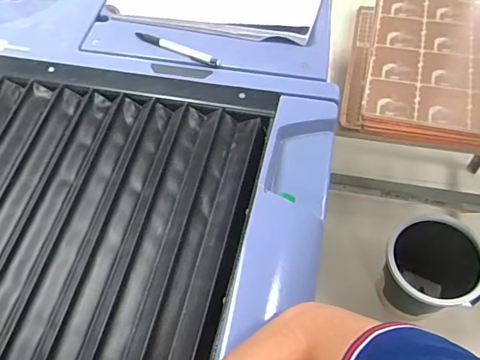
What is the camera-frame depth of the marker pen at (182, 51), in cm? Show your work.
Opposite edges: (136, 32), (219, 64)
Physical size across the line of sight ≈ 12.6 cm
Size in pixels = √((219 - 136)² + (64 - 32)²) = 89 px
Focal length ≈ 440 px
Distance from the camera = focal length × physical size / size in pixels = 440 × 12.6 / 89 = 62.3 cm
